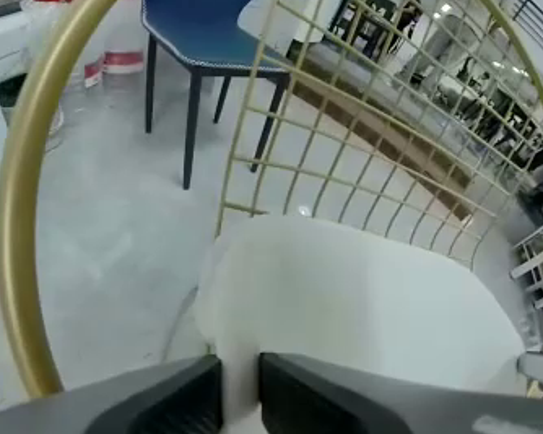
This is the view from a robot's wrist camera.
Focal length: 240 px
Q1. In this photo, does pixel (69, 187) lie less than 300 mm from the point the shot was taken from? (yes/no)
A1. no

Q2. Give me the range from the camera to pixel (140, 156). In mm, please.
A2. 810 mm

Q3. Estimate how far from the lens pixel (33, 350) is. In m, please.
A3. 0.047 m

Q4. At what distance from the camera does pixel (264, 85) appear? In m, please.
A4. 1.588 m

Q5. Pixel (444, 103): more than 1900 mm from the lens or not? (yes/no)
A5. yes

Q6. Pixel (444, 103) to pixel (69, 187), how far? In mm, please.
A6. 4401 mm

